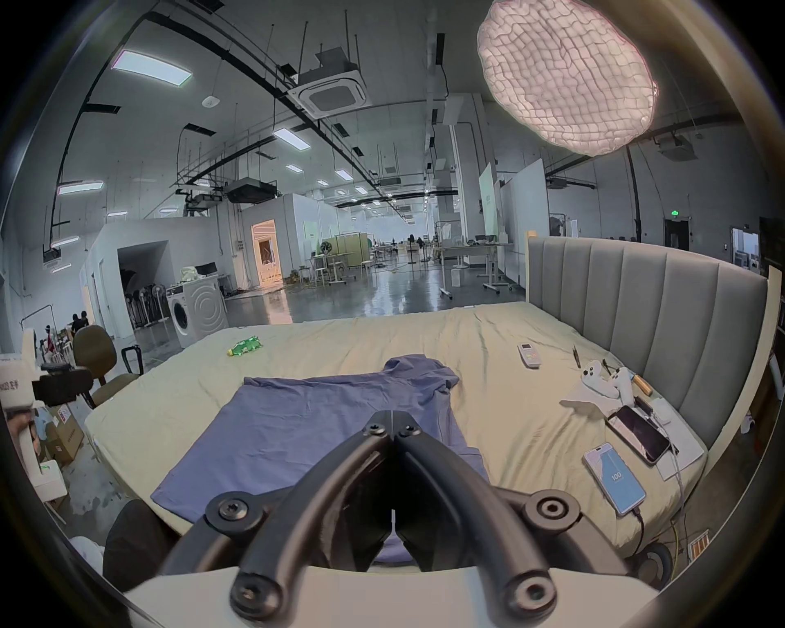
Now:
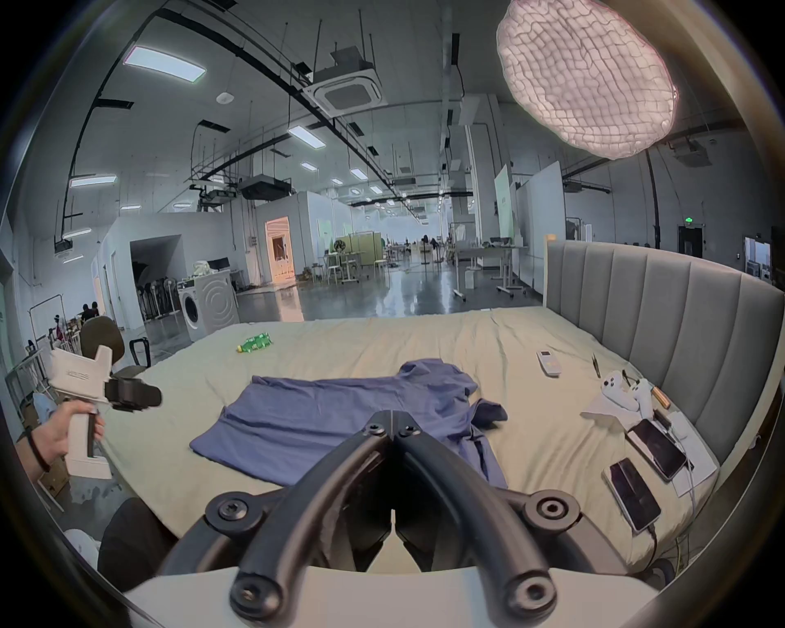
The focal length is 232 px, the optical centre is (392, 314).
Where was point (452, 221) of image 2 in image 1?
[438, 220]
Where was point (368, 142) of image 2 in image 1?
[353, 143]
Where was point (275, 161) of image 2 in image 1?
[260, 164]
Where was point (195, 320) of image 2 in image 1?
[185, 327]
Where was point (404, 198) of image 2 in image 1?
[389, 198]
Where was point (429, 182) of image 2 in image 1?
[414, 182]
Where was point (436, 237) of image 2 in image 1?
[422, 236]
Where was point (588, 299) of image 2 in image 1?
[568, 293]
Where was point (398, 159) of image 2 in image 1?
[383, 159]
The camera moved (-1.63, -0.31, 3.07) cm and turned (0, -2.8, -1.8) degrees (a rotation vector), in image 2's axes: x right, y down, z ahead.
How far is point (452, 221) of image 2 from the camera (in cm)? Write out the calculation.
Match in image 1: (438, 220)
Lens distortion: small
With the camera's turn undone = (438, 220) rotated by (0, 2.8, 1.8) degrees = (453, 221)
Disparity in x = 453 - 452 = 1 px, too small to triangulate
Depth by eye ≈ 713.0 cm
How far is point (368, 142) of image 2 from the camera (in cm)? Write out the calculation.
Match in image 1: (353, 143)
Lens distortion: too large to triangulate
Depth by eye ≈ 681.4 cm
